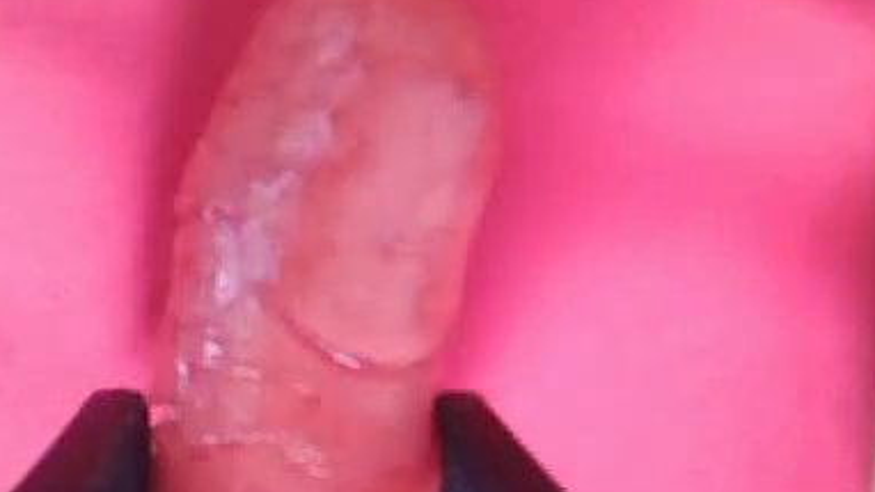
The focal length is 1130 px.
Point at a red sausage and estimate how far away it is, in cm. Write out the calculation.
Pixel: (337, 177)
Endpoints: (164, 340), (437, 374)
Size in the image = sqrt((437 - 164)^2 + (374 - 340)^2) = 275 px
True size: about 2.5 cm
Distance = focal length * true size / size in the image = 1130 * 2.5 / 275 = 10.3 cm
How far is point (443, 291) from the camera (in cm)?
10.2
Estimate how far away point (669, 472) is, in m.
0.138
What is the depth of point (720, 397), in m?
0.136
